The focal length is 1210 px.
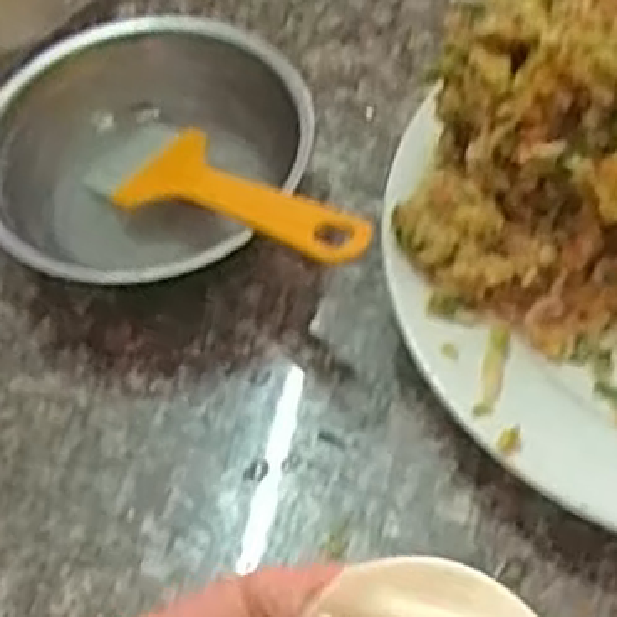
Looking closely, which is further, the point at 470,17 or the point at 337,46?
the point at 337,46

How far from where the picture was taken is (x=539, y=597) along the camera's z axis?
0.36 m

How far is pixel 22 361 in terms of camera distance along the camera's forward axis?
0.44 meters

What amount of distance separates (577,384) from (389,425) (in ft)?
0.21

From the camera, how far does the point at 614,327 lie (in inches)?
15.87

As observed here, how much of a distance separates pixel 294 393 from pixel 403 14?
7.37 inches

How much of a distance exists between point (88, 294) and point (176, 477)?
0.09m

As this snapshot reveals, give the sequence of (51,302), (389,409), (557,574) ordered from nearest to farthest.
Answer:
1. (557,574)
2. (389,409)
3. (51,302)

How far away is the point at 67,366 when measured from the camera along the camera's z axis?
435mm

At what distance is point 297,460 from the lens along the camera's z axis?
0.40 metres

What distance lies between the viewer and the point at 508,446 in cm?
36.5

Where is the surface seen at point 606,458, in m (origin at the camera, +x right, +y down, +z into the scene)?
(0.091, 0.046, 0.364)

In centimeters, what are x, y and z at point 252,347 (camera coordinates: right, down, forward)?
(-2.0, 1.4, 43.1)

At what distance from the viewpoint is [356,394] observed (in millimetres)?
414

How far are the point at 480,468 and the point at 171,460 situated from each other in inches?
4.11

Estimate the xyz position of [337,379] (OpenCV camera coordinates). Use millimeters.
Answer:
(10, 25, 418)

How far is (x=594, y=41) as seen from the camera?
1.186 ft

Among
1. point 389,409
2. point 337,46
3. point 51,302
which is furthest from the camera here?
point 337,46

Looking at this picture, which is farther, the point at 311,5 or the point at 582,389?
the point at 311,5

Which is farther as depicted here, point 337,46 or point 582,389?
point 337,46

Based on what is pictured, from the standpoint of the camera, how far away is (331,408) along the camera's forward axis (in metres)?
0.41

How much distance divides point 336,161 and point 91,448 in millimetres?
149

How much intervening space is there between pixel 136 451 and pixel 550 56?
7.35 inches
